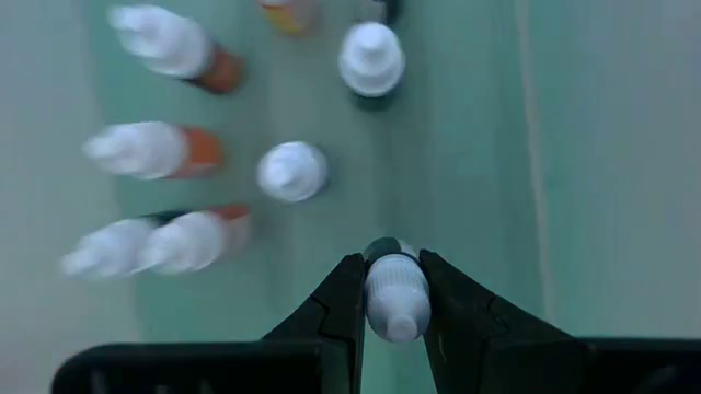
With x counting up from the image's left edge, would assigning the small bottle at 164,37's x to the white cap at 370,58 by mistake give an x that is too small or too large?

too small

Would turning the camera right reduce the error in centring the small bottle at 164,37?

no

